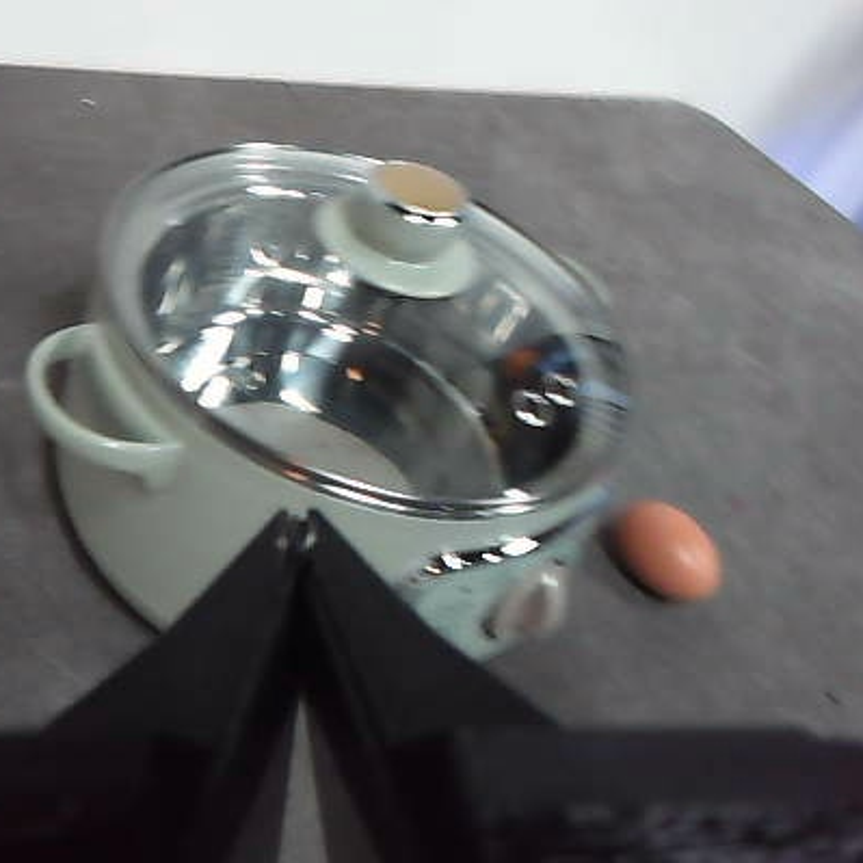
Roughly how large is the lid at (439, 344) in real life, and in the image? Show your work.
True size: about 22.9 cm
Edge pixels: (103, 258), (622, 392)
Size in pixels = sqrt((622 - 103)^2 + (392 - 258)^2) = 536 px
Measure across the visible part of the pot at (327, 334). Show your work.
True size: about 24.2 cm
Edge pixels: (29, 365), (621, 425)
Size in pixels = sqrt((621 - 29)^2 + (425 - 365)^2) = 595 px
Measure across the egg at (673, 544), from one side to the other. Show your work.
True size: about 4.3 cm
Edge pixels: (643, 583), (693, 520)
Size in pixels = sqrt((693 - 643)^2 + (583 - 520)^2) = 80 px
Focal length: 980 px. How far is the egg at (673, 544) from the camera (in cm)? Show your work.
Distance = focal length * true size / size in pixels = 980 * 4.3 / 80 = 52.7 cm
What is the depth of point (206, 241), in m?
0.468
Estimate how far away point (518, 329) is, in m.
0.488
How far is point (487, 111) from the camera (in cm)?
95.4
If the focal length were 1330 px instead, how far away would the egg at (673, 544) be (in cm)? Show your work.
Distance = focal length * true size / size in pixels = 1330 * 4.3 / 80 = 71.5 cm
